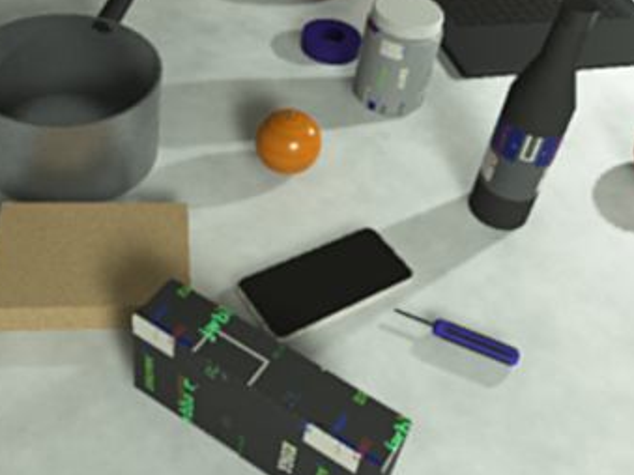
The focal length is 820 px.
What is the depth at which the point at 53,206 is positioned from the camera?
68.4 centimetres

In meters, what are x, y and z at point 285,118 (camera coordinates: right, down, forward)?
(-0.030, -0.112, 0.757)

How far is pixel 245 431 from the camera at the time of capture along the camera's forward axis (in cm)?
56.0

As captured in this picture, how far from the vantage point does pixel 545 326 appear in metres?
0.708

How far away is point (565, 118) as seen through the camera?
0.688 meters

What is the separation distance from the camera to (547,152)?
2.338 feet

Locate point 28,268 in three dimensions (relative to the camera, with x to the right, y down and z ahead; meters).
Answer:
(-0.222, 0.022, 0.637)

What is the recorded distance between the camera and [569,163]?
867 millimetres

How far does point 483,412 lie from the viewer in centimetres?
64.0

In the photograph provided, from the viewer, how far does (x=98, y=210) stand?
2.257 feet

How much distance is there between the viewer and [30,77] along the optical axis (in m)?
0.792
